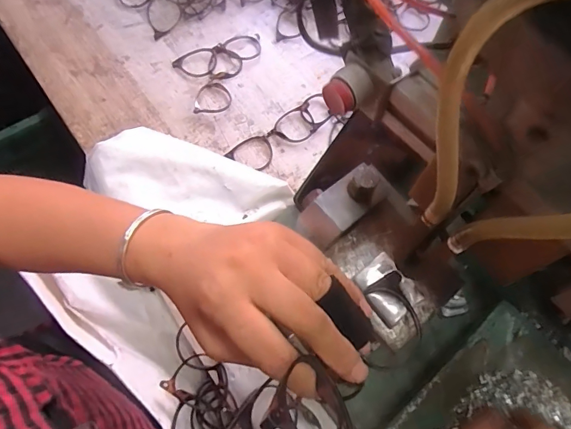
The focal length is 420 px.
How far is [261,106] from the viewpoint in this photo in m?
0.594

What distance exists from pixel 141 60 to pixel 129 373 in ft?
1.469

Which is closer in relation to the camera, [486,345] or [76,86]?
[486,345]

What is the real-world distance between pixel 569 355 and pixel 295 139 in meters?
0.392

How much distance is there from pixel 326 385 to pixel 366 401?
0.198 m

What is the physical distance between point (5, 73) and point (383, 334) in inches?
46.22

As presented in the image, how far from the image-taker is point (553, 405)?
0.405 metres

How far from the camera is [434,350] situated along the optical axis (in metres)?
0.427

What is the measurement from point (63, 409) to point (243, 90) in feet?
1.474

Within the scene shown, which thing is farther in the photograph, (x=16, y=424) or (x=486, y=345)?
(x=486, y=345)

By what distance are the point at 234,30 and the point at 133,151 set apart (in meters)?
0.263

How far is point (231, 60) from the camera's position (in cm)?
62.4

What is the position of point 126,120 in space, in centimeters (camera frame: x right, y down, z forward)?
(-22.0, -13.2, 57.4)

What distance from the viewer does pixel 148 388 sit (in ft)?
1.425

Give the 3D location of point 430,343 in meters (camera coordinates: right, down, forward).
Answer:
(0.145, 0.127, 0.428)

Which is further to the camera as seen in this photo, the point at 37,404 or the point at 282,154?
the point at 282,154

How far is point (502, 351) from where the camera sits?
420 mm

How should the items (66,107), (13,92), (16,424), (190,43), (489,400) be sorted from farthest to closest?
(13,92) > (190,43) > (66,107) > (489,400) > (16,424)

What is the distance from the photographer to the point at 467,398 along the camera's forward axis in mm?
396

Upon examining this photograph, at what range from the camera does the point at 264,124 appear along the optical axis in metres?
0.584

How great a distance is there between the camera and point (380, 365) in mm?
418

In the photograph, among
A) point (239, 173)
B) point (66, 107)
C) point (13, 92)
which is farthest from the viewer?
point (13, 92)

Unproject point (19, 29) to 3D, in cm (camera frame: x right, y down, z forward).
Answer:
(-42.4, -29.8, 65.2)
